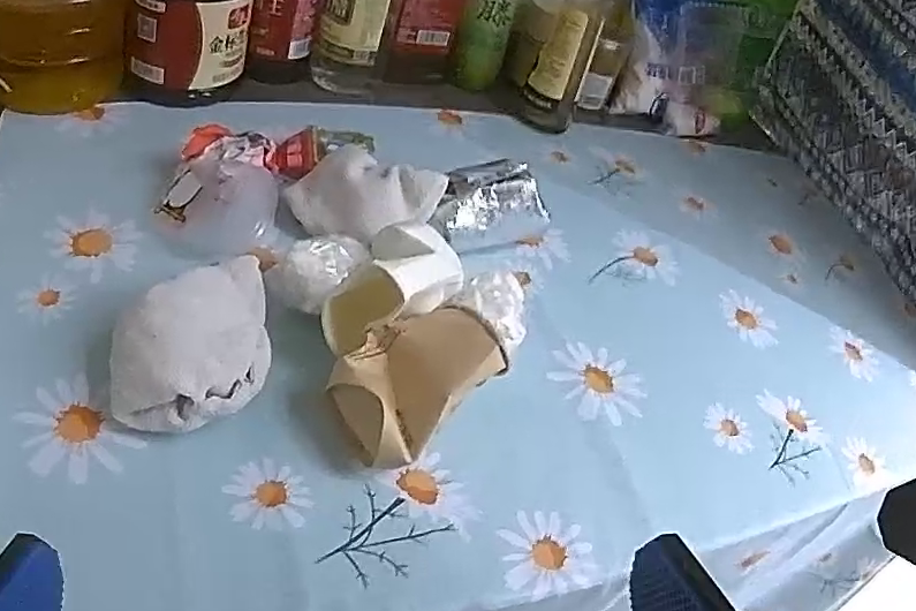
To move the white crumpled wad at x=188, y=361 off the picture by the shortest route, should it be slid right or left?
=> left
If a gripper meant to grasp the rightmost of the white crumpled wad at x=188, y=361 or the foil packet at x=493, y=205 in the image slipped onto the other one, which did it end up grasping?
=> the white crumpled wad
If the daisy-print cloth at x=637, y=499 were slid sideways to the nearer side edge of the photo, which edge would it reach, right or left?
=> right
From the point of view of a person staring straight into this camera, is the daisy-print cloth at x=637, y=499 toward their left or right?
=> left
